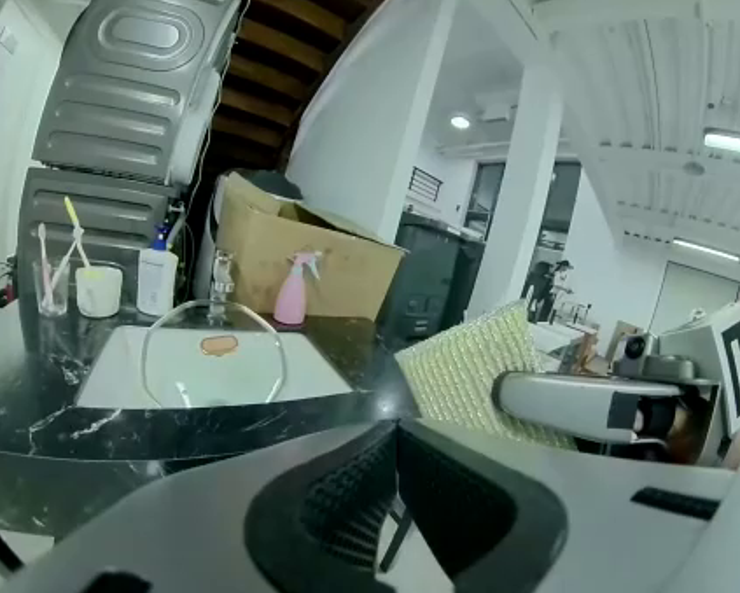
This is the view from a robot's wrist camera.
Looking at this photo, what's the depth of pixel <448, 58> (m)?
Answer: 2.62m
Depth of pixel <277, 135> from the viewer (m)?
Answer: 2.15m
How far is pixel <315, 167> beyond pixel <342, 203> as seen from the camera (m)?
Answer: 0.40m
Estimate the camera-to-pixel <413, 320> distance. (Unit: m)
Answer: 1.54m
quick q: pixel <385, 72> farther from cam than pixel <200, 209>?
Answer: no
